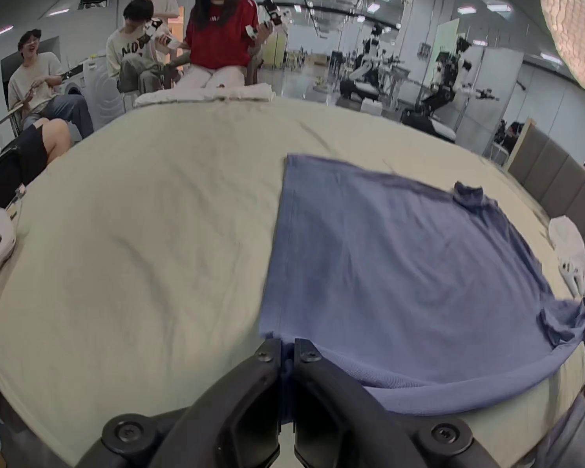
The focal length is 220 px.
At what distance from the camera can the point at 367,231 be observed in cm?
31.0

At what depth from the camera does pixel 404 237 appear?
0.315m

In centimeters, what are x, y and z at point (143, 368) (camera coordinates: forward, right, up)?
(14.8, -13.7, -12.2)

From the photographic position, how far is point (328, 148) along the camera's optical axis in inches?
19.63

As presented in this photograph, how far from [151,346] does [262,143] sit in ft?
1.460

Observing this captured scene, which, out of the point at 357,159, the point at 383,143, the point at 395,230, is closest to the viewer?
the point at 395,230

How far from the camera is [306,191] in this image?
1.175 feet

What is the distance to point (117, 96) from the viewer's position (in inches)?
56.04

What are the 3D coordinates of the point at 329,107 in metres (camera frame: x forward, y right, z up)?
(0.831, 0.157, 0.529)

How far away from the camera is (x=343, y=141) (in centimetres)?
54.9

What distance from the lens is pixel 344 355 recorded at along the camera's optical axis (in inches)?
7.24

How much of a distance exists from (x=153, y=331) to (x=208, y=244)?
12.2 cm

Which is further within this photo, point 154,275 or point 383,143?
point 383,143

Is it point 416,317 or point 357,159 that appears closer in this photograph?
point 416,317

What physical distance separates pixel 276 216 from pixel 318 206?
0.224 feet

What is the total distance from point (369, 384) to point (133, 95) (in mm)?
2028

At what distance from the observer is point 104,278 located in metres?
0.200

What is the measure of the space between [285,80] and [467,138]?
3.865 metres

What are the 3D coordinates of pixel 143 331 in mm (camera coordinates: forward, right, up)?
(172, -146, -95)

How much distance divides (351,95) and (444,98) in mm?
1806

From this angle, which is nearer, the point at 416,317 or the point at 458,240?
the point at 416,317

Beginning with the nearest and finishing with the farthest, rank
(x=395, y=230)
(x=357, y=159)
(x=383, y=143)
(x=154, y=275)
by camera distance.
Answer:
(x=154, y=275)
(x=395, y=230)
(x=357, y=159)
(x=383, y=143)

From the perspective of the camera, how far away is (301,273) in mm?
247
